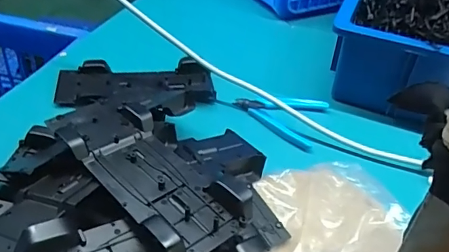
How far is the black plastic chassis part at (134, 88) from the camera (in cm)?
56.5
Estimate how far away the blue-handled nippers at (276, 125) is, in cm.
55.3
